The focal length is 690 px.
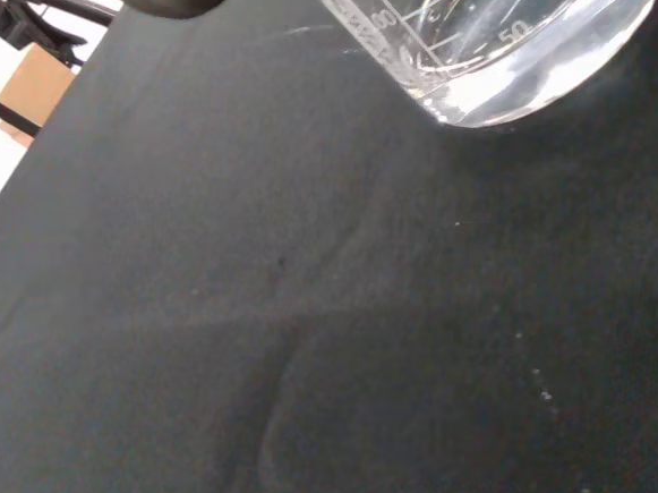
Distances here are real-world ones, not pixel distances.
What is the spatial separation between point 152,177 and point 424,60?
0.626 feet

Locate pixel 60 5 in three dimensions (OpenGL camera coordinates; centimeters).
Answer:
(-25.3, 22.8, -65.5)

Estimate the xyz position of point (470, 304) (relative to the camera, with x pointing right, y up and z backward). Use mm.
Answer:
(28, -11, -135)

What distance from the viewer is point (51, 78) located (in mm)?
1688

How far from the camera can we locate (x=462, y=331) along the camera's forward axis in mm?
133

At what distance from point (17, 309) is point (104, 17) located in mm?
420

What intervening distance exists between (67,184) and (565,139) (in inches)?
13.50

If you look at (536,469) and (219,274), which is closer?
(536,469)

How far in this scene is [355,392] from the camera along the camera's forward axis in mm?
144

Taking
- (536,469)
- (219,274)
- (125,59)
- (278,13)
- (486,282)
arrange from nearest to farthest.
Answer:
(536,469)
(486,282)
(219,274)
(278,13)
(125,59)

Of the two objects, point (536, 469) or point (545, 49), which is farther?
point (545, 49)

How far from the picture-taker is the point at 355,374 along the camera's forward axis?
0.482ft

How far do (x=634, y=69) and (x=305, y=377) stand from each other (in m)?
0.095

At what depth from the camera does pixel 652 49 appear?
14.0 centimetres

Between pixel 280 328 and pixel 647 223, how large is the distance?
0.091 m

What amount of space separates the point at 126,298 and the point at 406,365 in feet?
0.487

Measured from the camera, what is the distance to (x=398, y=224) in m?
0.166

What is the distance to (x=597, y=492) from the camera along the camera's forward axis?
9.9cm

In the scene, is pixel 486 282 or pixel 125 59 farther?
pixel 125 59

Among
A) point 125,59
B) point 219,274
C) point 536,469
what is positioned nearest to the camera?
point 536,469

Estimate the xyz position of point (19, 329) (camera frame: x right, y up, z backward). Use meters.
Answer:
(-0.144, -0.039, -0.324)

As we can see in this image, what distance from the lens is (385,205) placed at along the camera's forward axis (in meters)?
0.173

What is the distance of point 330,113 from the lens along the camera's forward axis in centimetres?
22.4
